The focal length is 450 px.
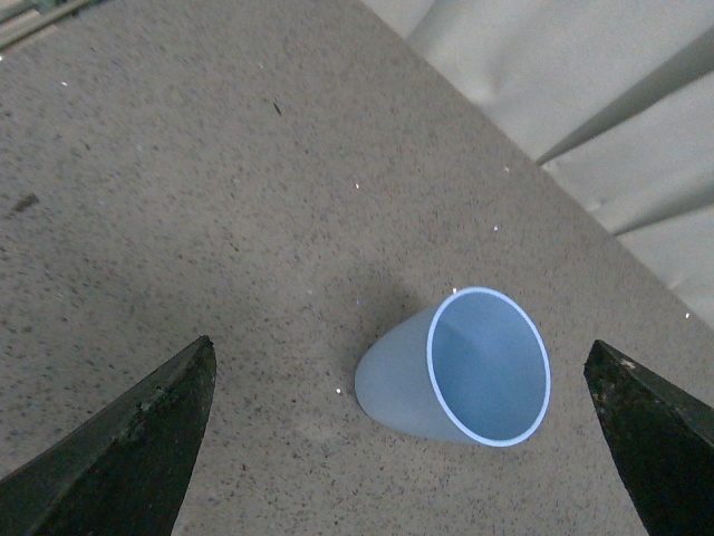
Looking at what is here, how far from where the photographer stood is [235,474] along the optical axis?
0.811ft

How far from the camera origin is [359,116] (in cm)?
38.4

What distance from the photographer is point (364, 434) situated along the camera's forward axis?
0.290 m

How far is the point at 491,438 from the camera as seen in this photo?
0.211 metres

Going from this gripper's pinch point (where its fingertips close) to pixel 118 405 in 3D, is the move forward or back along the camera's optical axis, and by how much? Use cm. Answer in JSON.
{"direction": "back", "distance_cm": 2.6}

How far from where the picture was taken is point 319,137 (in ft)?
1.166

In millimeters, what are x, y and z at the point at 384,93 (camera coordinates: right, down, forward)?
(26, -167, 408)

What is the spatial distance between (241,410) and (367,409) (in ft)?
0.253

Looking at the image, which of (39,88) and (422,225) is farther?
(422,225)

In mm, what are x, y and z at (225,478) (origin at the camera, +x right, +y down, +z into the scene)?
(-72, 112, 244)

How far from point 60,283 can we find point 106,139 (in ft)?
0.318

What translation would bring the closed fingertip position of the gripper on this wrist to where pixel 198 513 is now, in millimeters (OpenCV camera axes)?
(-92, 104, 131)

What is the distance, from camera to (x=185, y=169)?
29.3cm

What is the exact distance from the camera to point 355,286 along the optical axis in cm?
32.4

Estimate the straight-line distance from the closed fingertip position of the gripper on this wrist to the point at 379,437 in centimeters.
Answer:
21.2

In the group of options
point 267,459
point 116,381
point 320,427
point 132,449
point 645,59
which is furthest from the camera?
point 645,59

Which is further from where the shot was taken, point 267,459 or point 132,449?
point 267,459

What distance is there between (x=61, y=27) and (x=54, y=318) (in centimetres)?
19.5

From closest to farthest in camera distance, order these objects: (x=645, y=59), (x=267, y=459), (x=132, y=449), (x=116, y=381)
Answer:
(x=132, y=449)
(x=116, y=381)
(x=267, y=459)
(x=645, y=59)

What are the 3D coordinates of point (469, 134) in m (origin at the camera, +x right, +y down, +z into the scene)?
(0.113, -0.141, 0.447)

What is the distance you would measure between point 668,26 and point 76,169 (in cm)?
43.3

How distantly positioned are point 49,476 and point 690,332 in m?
0.634

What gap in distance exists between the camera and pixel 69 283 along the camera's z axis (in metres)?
0.240

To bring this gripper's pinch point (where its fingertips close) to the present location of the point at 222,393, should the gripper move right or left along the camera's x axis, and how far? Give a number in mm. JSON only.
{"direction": "left", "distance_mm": 87}

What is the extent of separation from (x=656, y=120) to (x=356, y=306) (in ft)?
1.039

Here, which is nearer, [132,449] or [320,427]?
[132,449]

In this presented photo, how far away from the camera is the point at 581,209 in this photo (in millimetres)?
497
